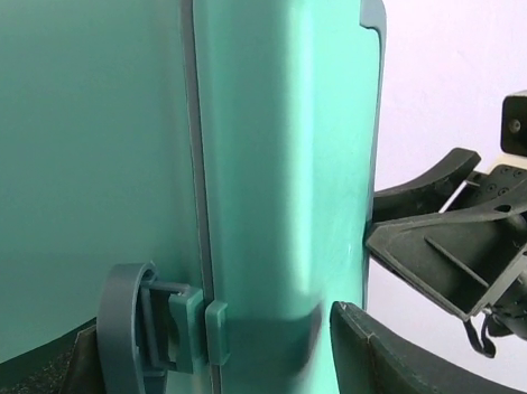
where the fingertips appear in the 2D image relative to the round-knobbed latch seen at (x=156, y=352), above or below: above
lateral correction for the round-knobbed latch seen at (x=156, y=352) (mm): left 21
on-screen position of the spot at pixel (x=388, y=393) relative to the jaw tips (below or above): below
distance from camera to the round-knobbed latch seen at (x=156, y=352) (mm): 125
